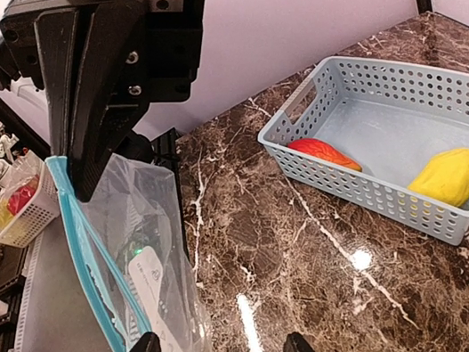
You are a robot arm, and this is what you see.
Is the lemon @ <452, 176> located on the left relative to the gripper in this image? nope
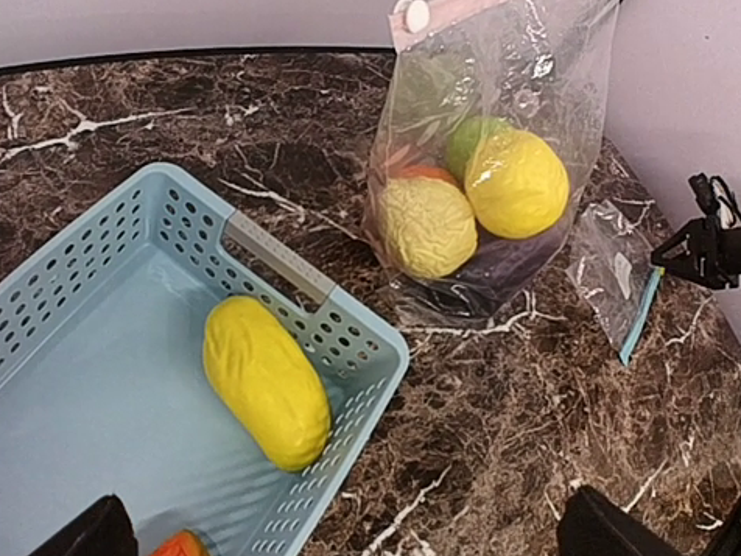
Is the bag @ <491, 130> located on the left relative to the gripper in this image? nope
